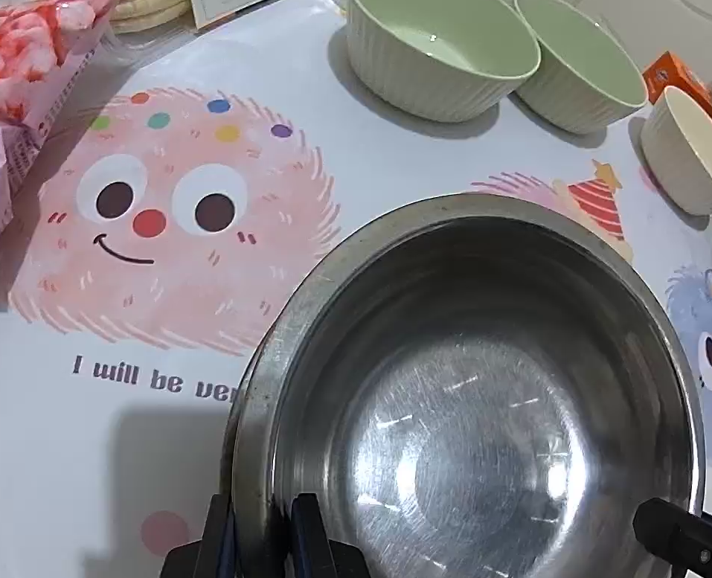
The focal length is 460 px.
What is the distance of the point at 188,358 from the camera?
0.186 m

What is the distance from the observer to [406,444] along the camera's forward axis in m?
0.166

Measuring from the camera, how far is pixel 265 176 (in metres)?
0.227

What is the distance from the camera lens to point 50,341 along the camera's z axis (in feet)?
0.564

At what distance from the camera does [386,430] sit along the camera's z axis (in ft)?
0.542

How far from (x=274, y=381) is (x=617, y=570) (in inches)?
6.43

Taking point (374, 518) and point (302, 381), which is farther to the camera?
point (374, 518)

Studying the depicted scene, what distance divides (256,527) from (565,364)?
14.7 centimetres

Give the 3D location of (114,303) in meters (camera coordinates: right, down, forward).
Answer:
(-0.107, 0.003, 0.186)

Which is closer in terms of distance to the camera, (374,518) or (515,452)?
(374,518)

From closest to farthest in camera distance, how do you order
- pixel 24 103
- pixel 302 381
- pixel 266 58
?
1. pixel 302 381
2. pixel 24 103
3. pixel 266 58

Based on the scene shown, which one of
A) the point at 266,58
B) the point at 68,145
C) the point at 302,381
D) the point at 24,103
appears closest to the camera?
the point at 302,381

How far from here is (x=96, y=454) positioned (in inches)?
6.32

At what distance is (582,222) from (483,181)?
0.078m

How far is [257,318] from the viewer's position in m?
0.200

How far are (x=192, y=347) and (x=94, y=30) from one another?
166 millimetres

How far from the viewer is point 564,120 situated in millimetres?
290

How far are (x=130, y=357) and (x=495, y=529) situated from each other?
0.173 m

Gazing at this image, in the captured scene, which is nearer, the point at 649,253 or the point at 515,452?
the point at 515,452

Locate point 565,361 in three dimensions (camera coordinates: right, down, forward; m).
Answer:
(0.093, 0.026, 0.184)

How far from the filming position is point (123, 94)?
228 millimetres

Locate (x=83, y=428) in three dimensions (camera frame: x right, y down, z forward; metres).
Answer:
(-0.115, 0.056, 0.163)

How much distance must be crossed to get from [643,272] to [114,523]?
1.164 ft
